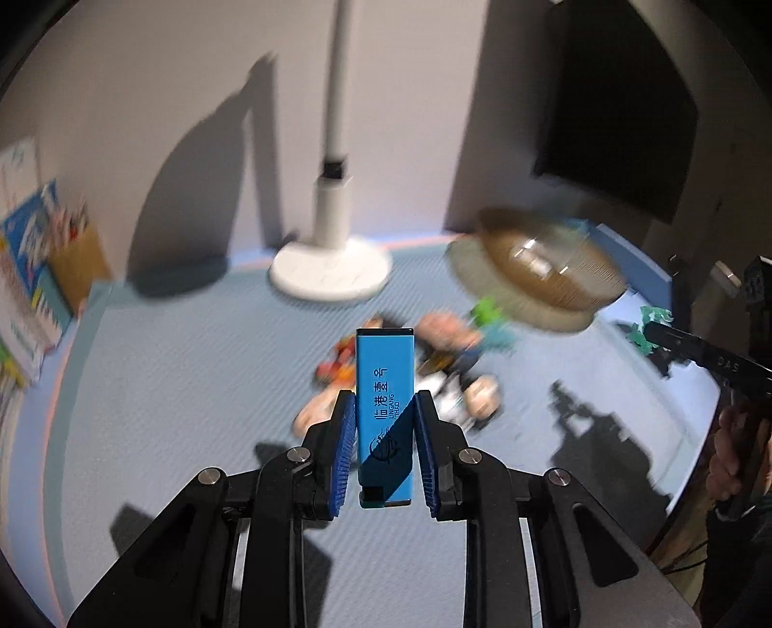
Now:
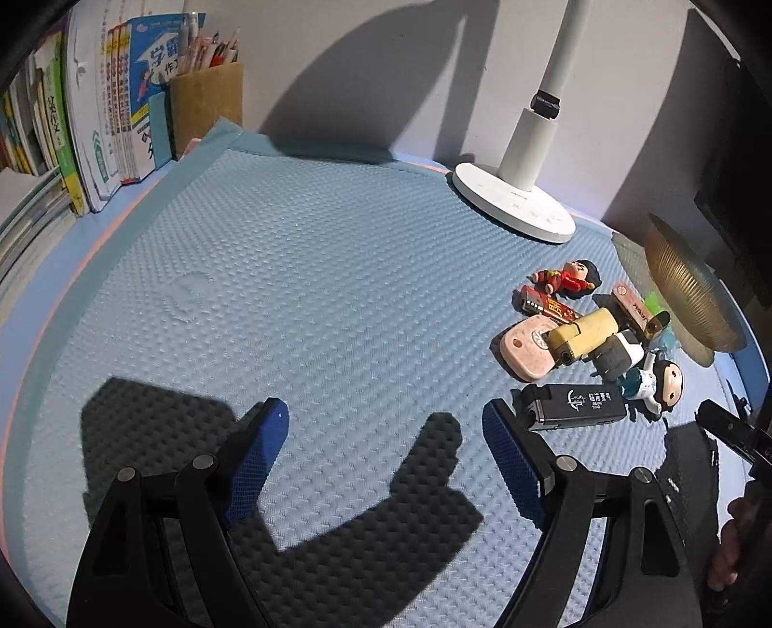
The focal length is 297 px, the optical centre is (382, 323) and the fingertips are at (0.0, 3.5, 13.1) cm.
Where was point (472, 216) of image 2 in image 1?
[287, 306]
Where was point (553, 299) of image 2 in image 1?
[348, 364]
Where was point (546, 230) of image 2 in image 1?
[354, 290]
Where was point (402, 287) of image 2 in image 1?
[238, 399]
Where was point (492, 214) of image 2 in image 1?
[303, 296]
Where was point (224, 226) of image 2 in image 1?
[118, 381]
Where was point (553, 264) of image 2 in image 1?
[359, 323]
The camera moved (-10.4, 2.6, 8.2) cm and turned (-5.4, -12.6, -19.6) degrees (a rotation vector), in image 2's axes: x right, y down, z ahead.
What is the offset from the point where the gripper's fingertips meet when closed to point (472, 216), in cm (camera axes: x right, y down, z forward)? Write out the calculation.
In image 1: (287, 306)
Lens distortion: too large to triangulate
Depth: about 25.7 cm
Right of the camera: about 8.4 cm
Down from the camera: about -10.1 cm
Offset = (right, down, depth) - fingertips = (8.4, -10.1, 25.7) - (0.0, 3.5, 13.1) = (8.4, -13.6, 12.6) cm
Between the fingers? no
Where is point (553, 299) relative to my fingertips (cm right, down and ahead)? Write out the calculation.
In image 1: (348, 364)
Lens distortion: too large to triangulate
Depth: about 18.9 cm
Right of the camera: about 12.4 cm
Down from the camera: about -1.8 cm
Offset = (right, down, depth) - fingertips = (12.4, -1.8, 18.9) - (0.0, 3.5, 13.1) = (12.4, -5.3, 5.8) cm
Between the fingers? no
